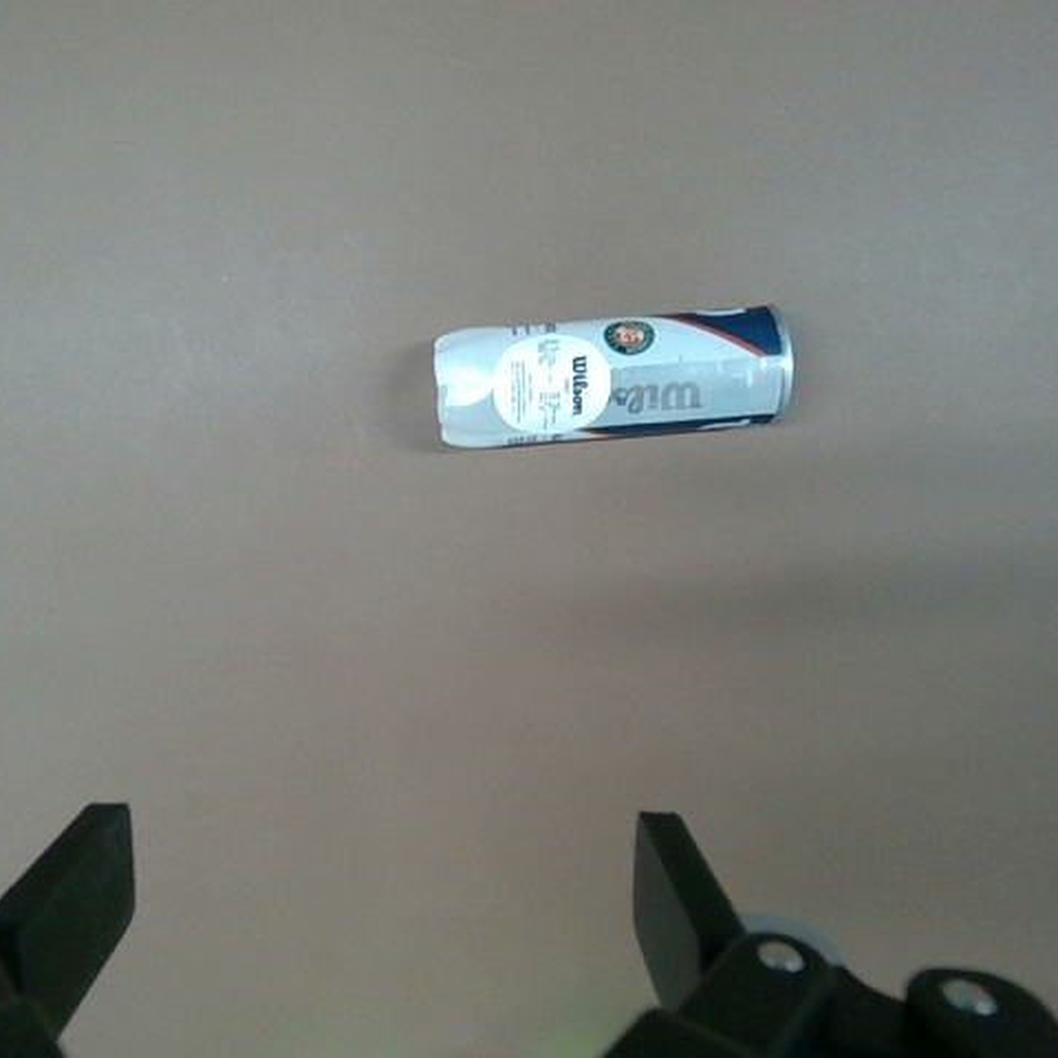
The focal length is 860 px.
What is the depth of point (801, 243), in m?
0.56
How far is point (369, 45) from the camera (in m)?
0.55
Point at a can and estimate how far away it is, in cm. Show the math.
Pixel: (620, 375)
Edge pixels: (438, 391), (792, 365)
Size in pixels = sqrt((792 - 438)^2 + (391 - 365)^2) = 355 px
Actual size: about 21.1 cm
Depth = focal length * actual size / size in pixels = 860 * 21.1 / 355 = 51.1 cm
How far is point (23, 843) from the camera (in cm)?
65.8
